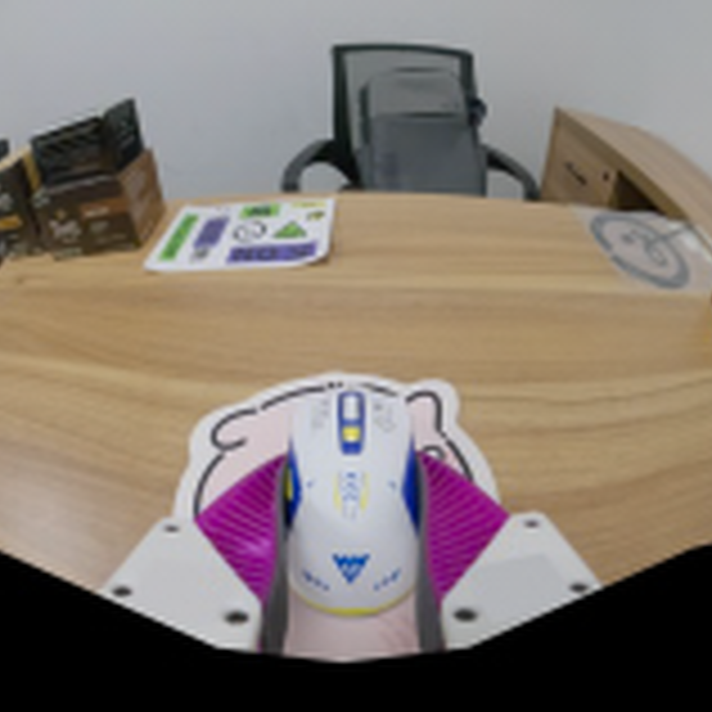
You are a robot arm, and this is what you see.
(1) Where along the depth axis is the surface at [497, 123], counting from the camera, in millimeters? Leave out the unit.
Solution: 1315
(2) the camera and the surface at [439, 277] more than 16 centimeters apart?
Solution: Yes
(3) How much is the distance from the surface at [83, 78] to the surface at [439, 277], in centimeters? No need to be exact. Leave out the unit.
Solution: 197
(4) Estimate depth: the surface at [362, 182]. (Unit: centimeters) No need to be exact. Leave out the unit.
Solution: 108
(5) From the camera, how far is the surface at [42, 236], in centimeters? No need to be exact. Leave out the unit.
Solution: 37
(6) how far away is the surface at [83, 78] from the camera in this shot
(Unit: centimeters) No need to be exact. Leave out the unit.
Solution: 114
